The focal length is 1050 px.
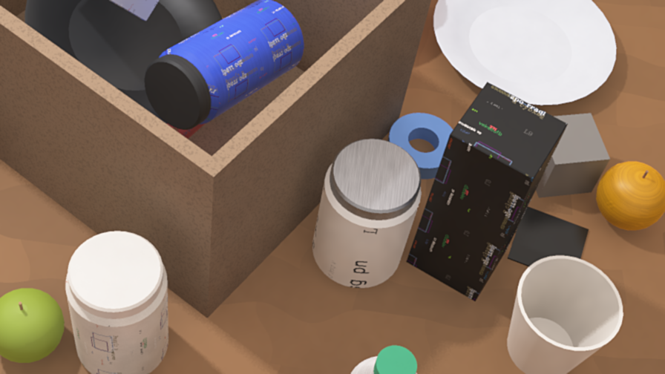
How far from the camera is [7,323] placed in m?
0.858

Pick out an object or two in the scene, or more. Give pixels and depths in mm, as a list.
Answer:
- jar (366, 212): 877 mm
- box (483, 188): 863 mm
- cube (575, 159): 1024 mm
- plate (528, 46): 1178 mm

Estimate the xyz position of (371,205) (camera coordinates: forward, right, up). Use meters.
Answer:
(0.877, 0.032, -0.016)

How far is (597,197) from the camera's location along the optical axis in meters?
1.041

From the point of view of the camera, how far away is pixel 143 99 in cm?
97.1

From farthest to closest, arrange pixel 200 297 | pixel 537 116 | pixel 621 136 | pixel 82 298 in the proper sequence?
pixel 621 136, pixel 200 297, pixel 537 116, pixel 82 298

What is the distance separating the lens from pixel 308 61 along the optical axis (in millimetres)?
1102

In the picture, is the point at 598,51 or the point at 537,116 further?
the point at 598,51

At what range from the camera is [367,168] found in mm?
898

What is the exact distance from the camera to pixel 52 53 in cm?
81.2

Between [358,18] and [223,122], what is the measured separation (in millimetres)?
176

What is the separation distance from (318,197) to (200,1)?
0.225 m

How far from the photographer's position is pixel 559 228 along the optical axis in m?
1.042

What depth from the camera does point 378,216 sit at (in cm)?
88.0

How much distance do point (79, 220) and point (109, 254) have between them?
17.7 cm

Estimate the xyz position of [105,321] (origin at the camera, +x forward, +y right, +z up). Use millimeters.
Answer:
(808, -174, -103)

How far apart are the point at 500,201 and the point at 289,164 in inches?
7.03

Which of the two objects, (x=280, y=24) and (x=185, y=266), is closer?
(x=185, y=266)
